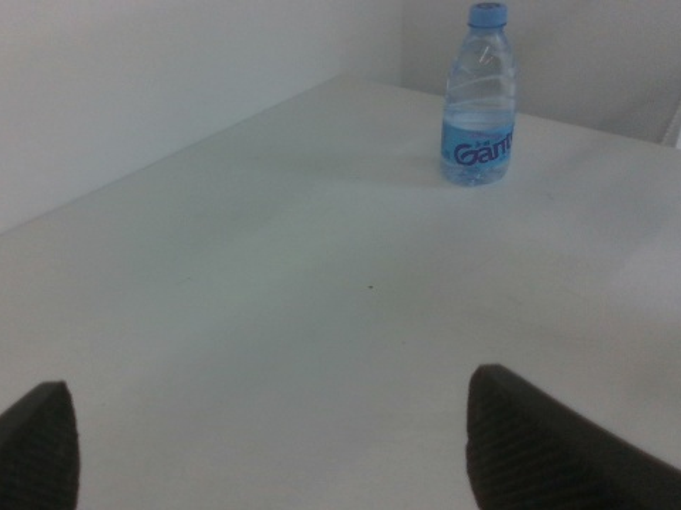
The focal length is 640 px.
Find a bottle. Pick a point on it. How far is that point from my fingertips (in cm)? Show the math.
Where the fingertips would meet: at (285, 412), depth ≈ 11.9 cm
Bottle: at (480, 98), depth ≈ 57.1 cm
Ahead = object depth - fingertip depth = 57.1 - 11.9 = 45.2 cm
Right of the fingertips ≈ 18.7 cm
Down from the fingertips ≈ -17.1 cm
Straight-line distance = √(ahead² + right² + down²) = √(45.2² + 18.7² + (-17.1)²) = 51.8 cm
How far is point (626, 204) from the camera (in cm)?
56.6
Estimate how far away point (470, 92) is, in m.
0.572
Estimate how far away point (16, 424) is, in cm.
9.6
